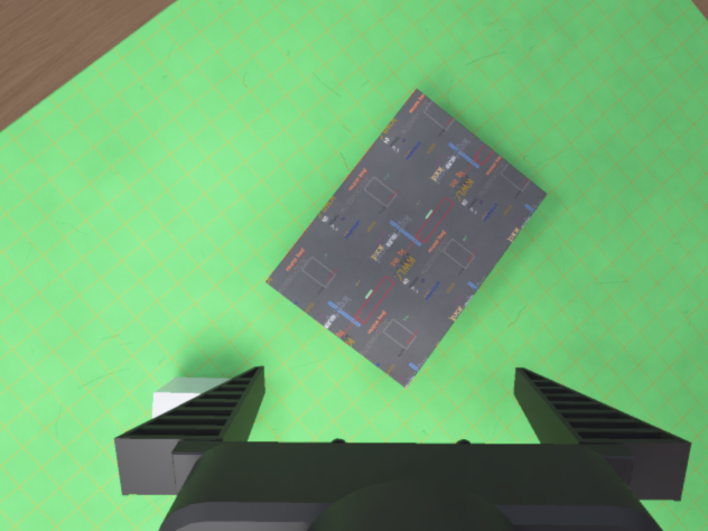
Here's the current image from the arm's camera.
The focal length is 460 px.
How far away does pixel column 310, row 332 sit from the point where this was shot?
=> 25.7 cm
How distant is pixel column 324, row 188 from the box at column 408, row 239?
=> 6.0 cm
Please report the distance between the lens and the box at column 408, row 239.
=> 23.4 cm
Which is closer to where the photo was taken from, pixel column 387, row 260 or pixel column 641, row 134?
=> pixel column 387, row 260
